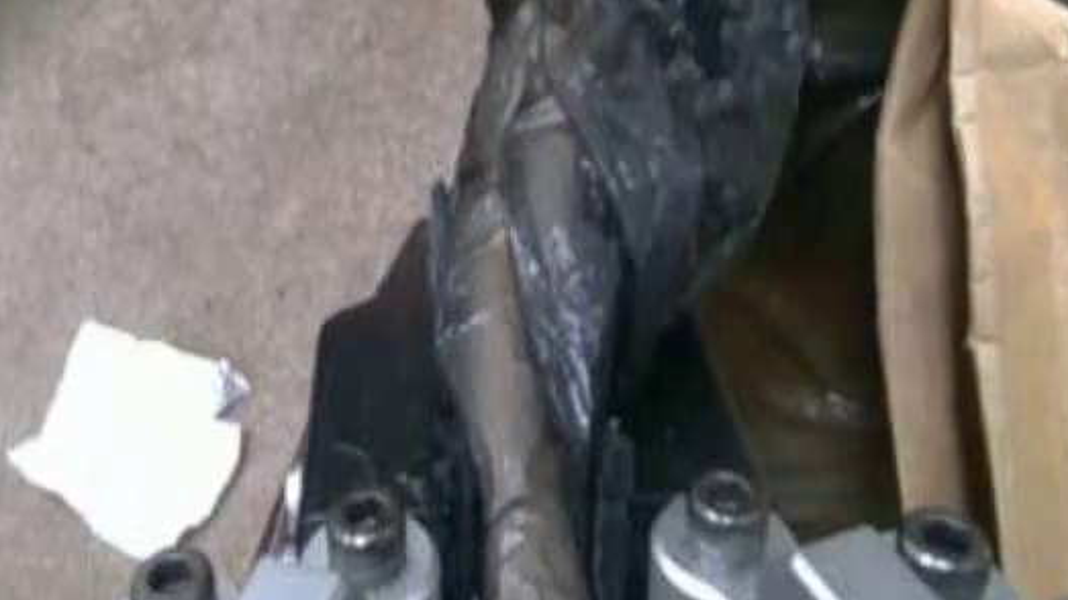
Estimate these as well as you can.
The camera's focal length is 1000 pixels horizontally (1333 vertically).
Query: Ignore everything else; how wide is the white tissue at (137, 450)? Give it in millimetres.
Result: 109 mm
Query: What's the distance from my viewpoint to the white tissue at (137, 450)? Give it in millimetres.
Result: 536 mm
